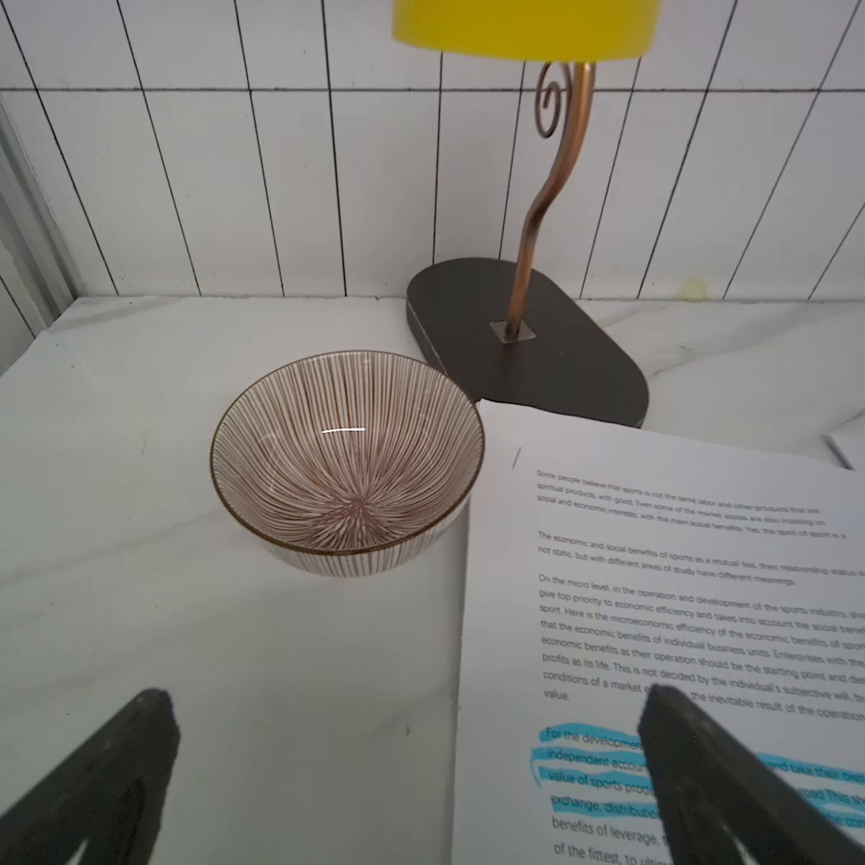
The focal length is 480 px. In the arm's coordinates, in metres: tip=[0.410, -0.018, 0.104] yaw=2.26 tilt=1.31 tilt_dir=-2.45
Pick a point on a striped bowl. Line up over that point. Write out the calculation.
Striped bowl: pixel (347, 463)
Spot straight below the gripper: (393, 828)
Gap right in the image ~ -0.023 m
Gap up in the image ~ 0.133 m
Image right, in the arm's axes = (cos(yaw), sin(yaw)) = (cos(2.26), sin(2.26)) = (-0.636, 0.772)
Image up, in the arm's axes = (-sin(yaw), cos(yaw)) = (-0.772, -0.636)
Move = gap right * image right + gap up * image up = -0.023 * (-0.636, 0.772) + 0.133 * (-0.772, -0.636) = (-0.088, -0.102) m
Target = tip + move = (0.410, -0.018) + (-0.088, -0.102) = (0.322, -0.120) m
Length of the move = sqrt((-0.088)**2 + (-0.102)**2) = 0.135 m
Lined up before the move (within 0.02 m)? 0.135 >= 0.02, so no
